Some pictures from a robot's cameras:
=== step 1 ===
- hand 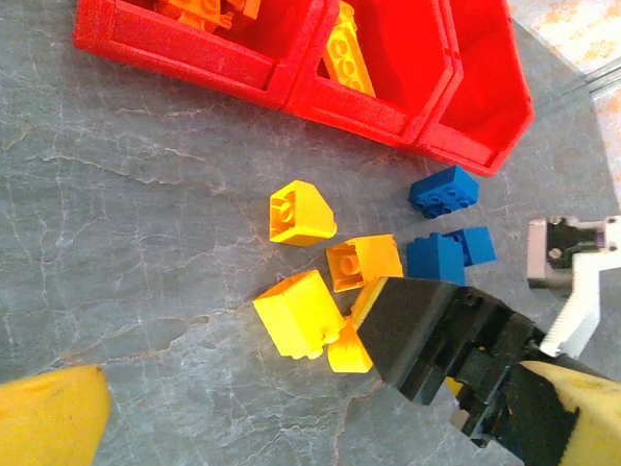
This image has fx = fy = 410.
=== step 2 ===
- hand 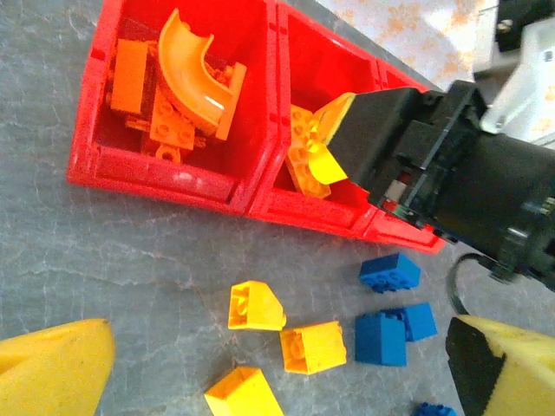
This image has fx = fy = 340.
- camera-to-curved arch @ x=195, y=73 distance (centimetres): 24.2
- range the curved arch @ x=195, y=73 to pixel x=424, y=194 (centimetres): 17.5
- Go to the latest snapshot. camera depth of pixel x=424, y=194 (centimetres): 16.4
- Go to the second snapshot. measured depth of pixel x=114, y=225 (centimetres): 23.6
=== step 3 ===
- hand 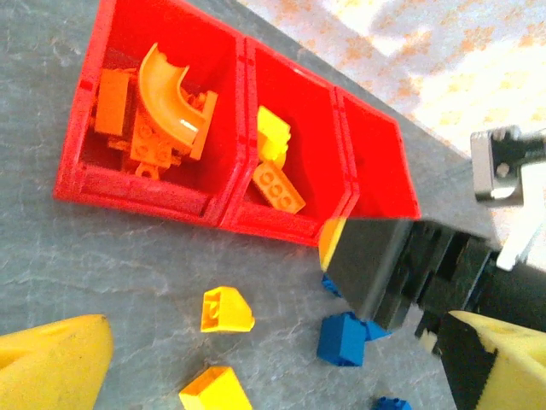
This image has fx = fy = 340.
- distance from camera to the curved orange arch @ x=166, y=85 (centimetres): 26.8
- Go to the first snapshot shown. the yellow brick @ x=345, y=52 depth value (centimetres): 32.3
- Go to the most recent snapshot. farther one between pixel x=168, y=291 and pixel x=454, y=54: pixel x=454, y=54
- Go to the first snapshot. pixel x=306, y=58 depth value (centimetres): 24.5
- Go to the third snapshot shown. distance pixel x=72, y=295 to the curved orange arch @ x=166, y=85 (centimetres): 17.1
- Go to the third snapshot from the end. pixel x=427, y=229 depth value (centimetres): 36.8
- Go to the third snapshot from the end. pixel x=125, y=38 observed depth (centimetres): 20.3
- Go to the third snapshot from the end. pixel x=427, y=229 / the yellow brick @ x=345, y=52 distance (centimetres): 16.6
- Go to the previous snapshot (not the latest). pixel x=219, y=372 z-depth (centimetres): 24.3
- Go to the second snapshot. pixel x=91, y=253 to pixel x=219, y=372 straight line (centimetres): 12.1
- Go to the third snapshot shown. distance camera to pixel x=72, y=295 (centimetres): 22.9
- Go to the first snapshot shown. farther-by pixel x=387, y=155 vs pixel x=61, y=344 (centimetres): 17.6
